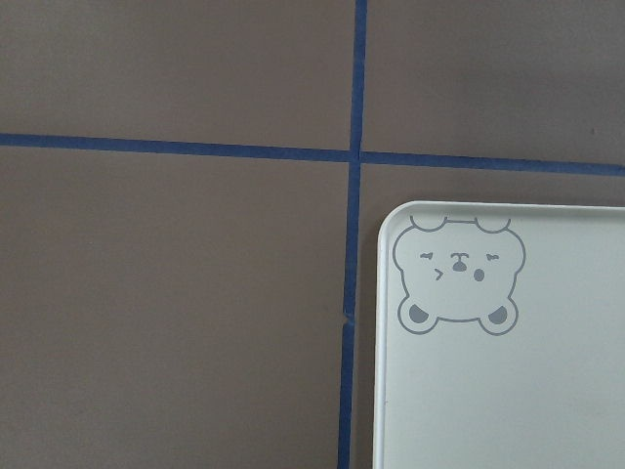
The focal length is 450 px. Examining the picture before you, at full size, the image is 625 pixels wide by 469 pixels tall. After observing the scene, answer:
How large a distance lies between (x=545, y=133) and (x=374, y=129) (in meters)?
0.148

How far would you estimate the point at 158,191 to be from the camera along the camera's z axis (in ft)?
1.221

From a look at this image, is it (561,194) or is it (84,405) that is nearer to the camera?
(84,405)

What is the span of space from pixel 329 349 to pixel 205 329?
103 millimetres

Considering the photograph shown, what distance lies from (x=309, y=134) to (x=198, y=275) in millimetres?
148

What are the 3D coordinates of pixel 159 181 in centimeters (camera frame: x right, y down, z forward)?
(-12.6, -4.6, 37.2)

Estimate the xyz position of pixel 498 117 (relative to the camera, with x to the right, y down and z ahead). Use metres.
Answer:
(0.158, -0.102, 0.387)

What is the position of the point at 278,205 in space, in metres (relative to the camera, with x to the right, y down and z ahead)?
(-0.028, -0.026, 0.377)

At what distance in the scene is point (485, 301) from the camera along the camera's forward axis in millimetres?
382

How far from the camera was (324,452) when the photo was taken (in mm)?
373

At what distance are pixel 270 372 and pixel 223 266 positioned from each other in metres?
0.096

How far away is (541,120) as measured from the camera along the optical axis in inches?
15.32

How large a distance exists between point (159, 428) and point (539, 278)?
33.8 cm

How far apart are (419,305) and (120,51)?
324 millimetres

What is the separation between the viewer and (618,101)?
1.289 feet

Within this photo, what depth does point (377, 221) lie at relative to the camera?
1.248 feet

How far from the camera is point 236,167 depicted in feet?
1.232

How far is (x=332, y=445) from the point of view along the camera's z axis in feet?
1.226

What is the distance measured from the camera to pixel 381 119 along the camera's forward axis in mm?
382
